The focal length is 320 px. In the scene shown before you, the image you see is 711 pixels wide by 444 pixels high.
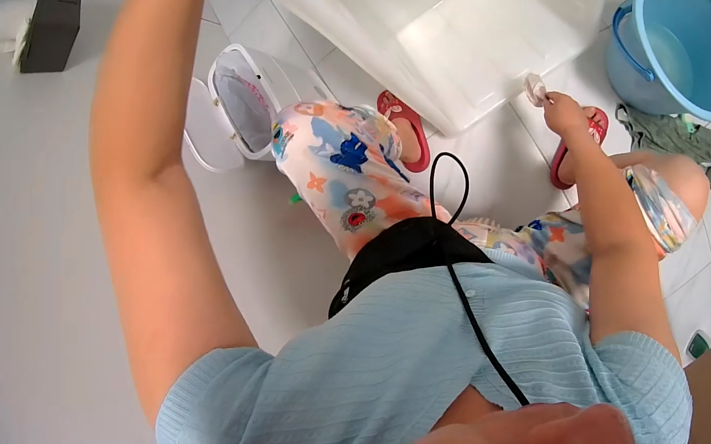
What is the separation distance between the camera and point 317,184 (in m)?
0.443

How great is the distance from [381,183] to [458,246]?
0.476ft

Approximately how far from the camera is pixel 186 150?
0.557 metres

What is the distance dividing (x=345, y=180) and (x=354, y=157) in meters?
0.036

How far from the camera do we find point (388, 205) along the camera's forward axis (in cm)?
47.7

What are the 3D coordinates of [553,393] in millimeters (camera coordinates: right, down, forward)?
(144, 134, 179)

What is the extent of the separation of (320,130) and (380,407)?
0.346 m

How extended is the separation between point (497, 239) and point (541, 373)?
246 mm

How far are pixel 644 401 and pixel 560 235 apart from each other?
1.096ft

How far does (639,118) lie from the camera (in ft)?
1.737

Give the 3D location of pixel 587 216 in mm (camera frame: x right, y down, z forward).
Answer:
(288, -6, 319)

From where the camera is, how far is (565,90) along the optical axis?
63.5 cm

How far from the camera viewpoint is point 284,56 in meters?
0.839

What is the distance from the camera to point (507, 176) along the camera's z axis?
756mm

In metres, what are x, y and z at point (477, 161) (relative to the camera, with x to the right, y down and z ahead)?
(0.316, -0.160, 0.776)

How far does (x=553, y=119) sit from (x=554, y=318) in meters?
0.352

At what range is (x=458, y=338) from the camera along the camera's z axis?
10.34 inches

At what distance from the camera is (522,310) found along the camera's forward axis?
261 mm
